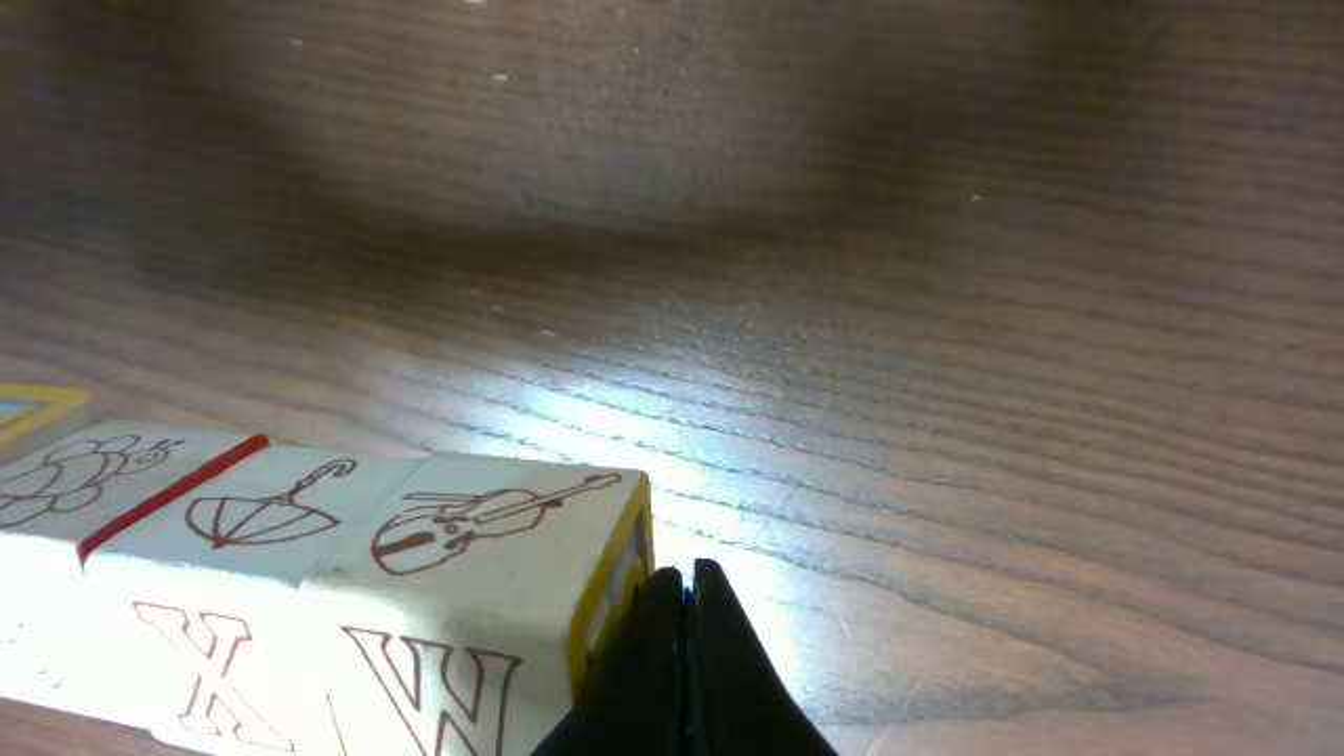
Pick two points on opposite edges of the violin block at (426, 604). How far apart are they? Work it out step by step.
True size: about 3.7 cm
Opposite edges: (307, 604), (624, 604)
Size in the image = 624 - 307 = 317 px
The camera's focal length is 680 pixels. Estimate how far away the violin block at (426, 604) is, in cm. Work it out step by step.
Depth = focal length * true size / size in the image = 680 * 3.7 / 317 = 7.9 cm
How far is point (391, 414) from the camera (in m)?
0.173
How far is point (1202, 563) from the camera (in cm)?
15.0
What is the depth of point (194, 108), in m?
0.164
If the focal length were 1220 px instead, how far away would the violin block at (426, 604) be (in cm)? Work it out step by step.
Depth = focal length * true size / size in the image = 1220 * 3.7 / 317 = 14.2 cm
